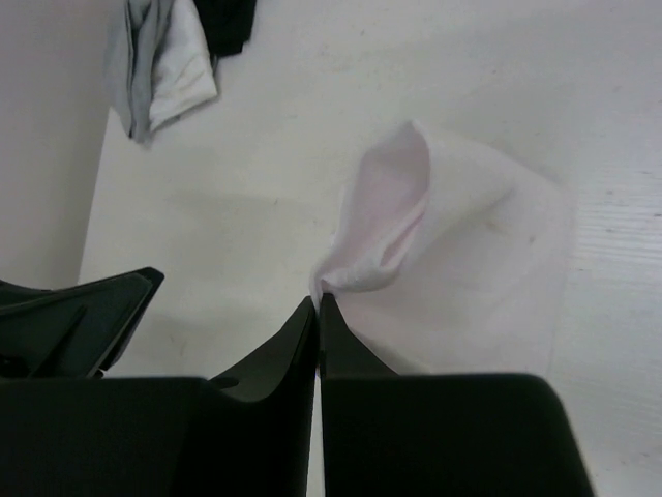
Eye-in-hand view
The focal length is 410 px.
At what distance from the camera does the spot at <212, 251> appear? 44.7 centimeters
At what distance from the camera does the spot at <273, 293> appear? 38.8 centimeters
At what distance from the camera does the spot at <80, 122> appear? 66.5 centimeters
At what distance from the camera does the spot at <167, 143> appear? 52.6 centimeters
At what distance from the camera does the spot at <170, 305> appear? 47.8 centimeters
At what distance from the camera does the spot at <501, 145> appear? 28.4 centimeters
